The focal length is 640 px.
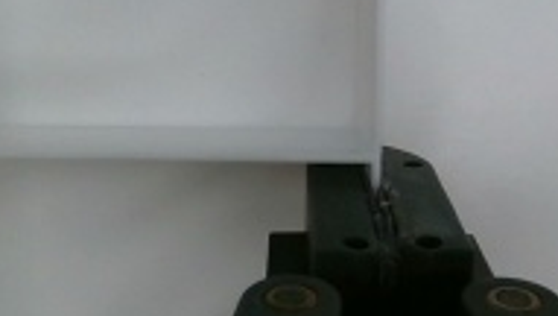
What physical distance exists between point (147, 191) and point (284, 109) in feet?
0.14

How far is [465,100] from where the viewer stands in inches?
6.47

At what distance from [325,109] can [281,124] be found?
0.040 feet

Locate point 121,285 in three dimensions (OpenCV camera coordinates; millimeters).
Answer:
(-43, 35, 177)

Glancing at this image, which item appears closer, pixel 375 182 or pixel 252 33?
pixel 375 182

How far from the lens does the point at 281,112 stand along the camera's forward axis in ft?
0.55

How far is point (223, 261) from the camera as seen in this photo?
0.570ft

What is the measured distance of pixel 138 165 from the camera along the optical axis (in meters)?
0.17

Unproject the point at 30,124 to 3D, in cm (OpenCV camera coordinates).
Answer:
(-6.6, -0.9, 17.3)

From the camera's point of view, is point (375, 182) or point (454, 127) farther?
point (454, 127)

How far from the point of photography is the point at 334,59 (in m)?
0.17

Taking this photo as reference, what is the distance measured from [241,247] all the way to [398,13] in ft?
0.24

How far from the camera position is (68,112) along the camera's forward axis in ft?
0.57

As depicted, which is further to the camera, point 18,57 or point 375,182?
point 18,57

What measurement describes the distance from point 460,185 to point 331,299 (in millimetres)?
104

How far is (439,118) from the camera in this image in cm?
16.5

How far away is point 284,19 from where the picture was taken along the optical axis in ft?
0.54

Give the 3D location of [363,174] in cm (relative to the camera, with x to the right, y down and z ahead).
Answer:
(1.7, 0.3, 12.2)

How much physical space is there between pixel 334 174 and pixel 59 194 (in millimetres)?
88

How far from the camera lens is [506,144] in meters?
0.17

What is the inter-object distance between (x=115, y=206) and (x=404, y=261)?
0.11 metres
